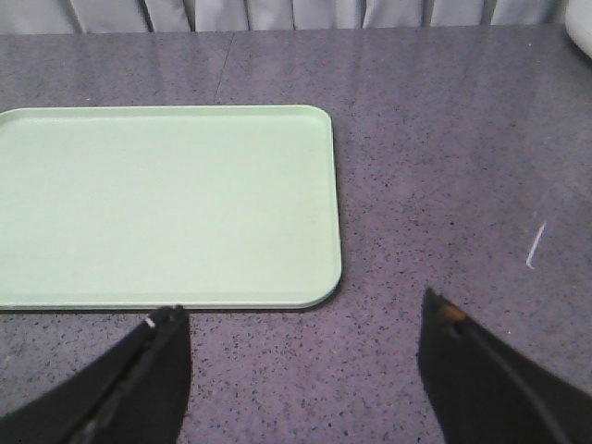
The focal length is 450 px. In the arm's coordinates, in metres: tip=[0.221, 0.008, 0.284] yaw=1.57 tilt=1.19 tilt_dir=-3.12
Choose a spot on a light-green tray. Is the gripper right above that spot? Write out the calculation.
Light-green tray: pixel (142, 207)
Spot straight below the gripper: below the image
Error right in the image: about -0.148 m
Error up in the image: about 0.236 m
Image right, in the arm's axes = (cos(yaw), sin(yaw)) = (cos(1.57), sin(1.57)) = (0.001, 1.000)
Image up, in the arm's axes = (-sin(yaw), cos(yaw)) = (-1.000, 0.001)
Move = error right * image right + error up * image up = -0.148 * (0.001, 1.000) + 0.236 * (-1.000, 0.001) = (-0.236, -0.148) m
New position = tip + move = (0.221, 0.008) + (-0.236, -0.148) = (-0.015, -0.140) m
Length of the move = sqrt((-0.236)^2 + (-0.148)^2) = 0.279 m
Lined up (within 0.02 m)? 0.279 >= 0.02, so no
